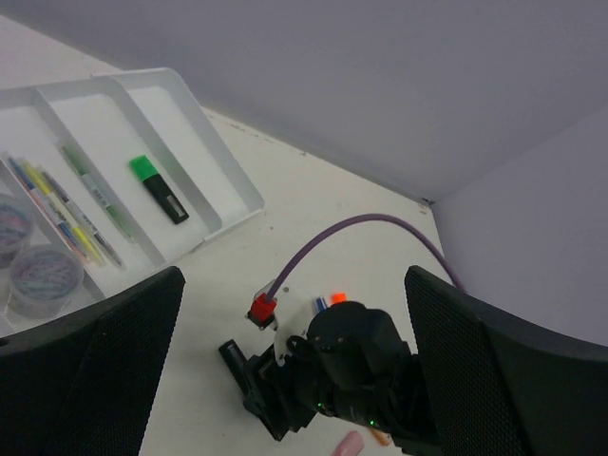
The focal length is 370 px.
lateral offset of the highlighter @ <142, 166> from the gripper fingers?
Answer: 21.7 centimetres to the left
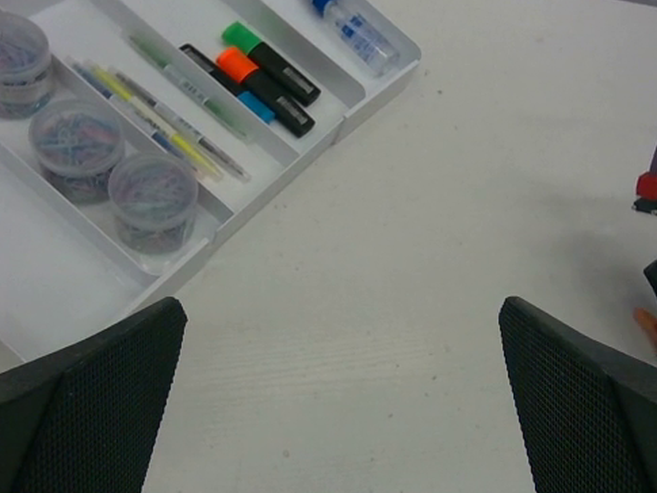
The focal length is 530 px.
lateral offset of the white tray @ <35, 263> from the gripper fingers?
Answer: 22.6 centimetres to the left
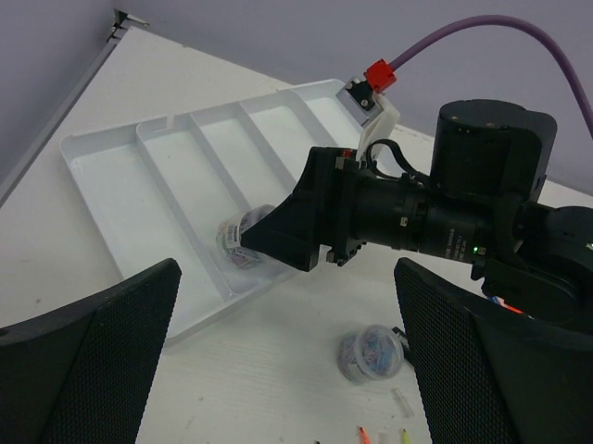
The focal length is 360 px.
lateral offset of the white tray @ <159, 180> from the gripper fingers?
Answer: 16.9 centimetres to the left
